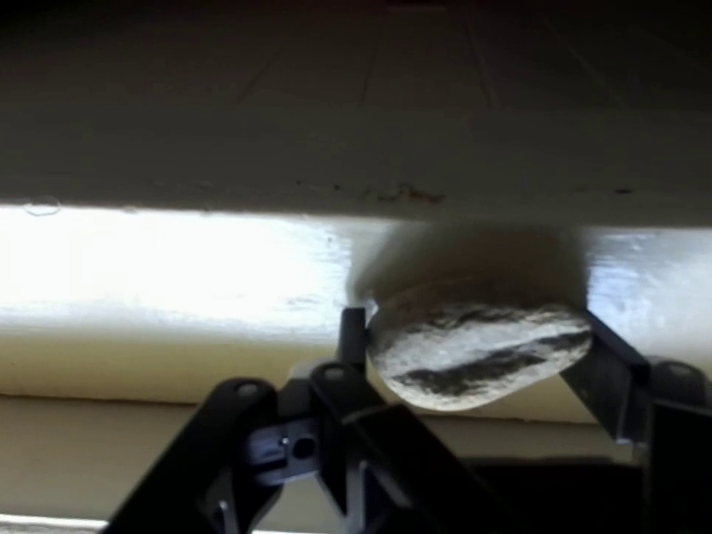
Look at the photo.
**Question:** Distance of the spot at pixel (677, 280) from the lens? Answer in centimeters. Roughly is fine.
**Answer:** 15 cm

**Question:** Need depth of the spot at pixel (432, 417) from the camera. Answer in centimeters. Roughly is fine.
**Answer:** 20 cm

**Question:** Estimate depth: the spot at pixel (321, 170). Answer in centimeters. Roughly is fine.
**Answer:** 17 cm

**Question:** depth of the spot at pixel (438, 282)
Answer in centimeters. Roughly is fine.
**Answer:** 15 cm

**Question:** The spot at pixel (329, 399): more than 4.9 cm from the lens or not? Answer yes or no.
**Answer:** yes

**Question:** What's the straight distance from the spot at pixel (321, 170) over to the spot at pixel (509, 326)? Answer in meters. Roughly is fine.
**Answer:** 0.07 m

